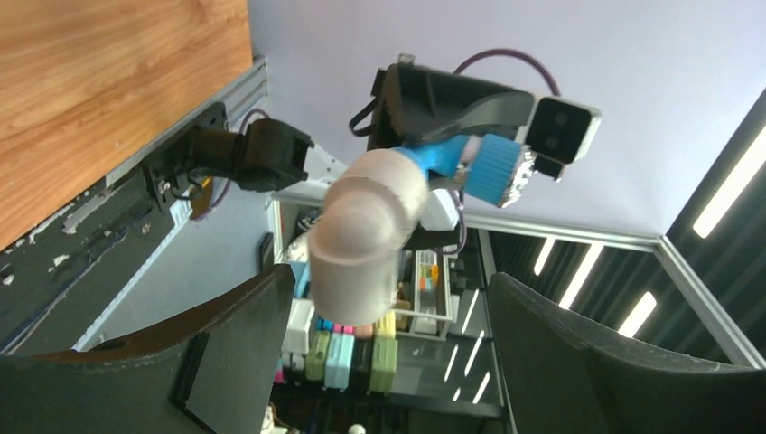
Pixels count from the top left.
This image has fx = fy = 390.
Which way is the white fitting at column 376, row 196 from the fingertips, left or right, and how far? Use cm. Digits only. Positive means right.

-0.4

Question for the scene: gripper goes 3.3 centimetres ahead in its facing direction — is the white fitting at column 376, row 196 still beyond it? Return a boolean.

false

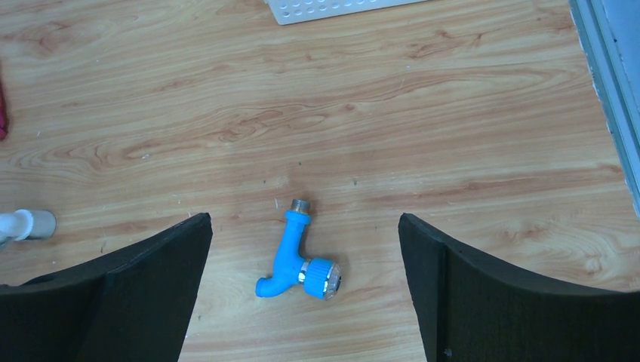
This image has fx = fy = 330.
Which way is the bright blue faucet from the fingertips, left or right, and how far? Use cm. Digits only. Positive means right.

+0.5

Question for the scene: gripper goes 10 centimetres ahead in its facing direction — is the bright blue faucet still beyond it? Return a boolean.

false

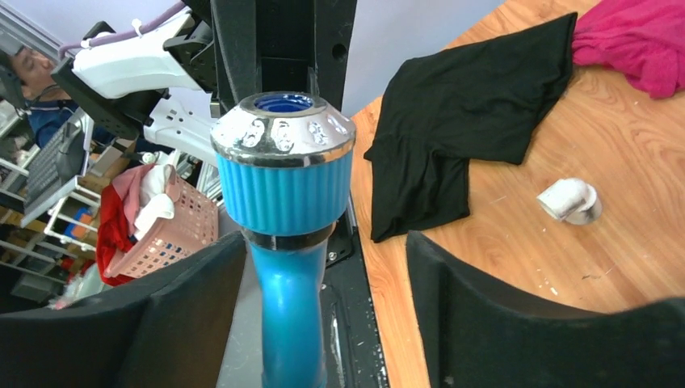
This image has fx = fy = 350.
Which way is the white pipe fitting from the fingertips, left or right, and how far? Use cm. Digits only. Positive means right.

+23.2

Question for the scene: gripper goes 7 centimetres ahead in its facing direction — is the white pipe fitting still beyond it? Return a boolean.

true

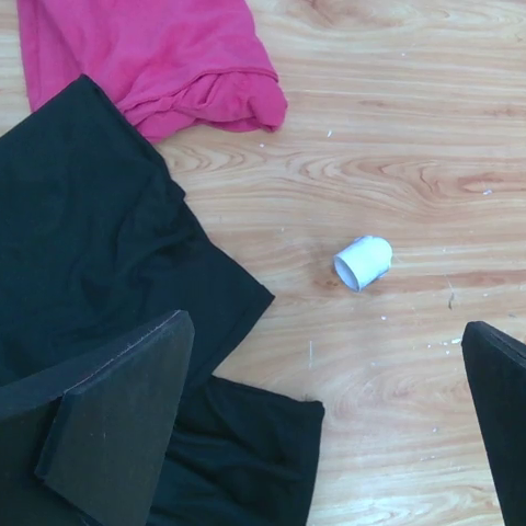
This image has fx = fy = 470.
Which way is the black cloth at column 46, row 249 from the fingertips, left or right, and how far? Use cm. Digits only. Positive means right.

-20.0

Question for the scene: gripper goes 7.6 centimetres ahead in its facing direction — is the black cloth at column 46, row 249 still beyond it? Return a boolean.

true

